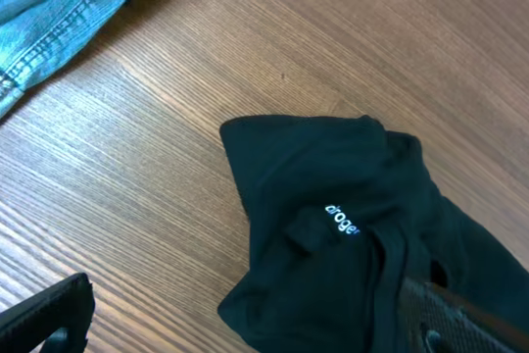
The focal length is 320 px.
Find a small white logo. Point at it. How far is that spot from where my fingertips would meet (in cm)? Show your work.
Where the fingertips would meet: at (246, 289), depth ≈ 9.5 cm
Small white logo: at (345, 226), depth ≈ 22.7 cm
Ahead = object depth - fingertip depth = 22.7 - 9.5 = 13.2 cm
Right of the fingertips ≈ 6.9 cm
Down from the fingertips ≈ 0.2 cm
Distance = √(ahead² + right² + down²) = √(13.2² + 6.9² + 0.2²) = 14.9 cm
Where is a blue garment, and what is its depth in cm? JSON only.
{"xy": [6, 39], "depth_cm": 20.7}
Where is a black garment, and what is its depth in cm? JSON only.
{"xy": [311, 302], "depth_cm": 22.3}
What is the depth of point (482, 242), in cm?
27.2
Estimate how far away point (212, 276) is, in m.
0.244
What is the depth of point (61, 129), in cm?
23.0
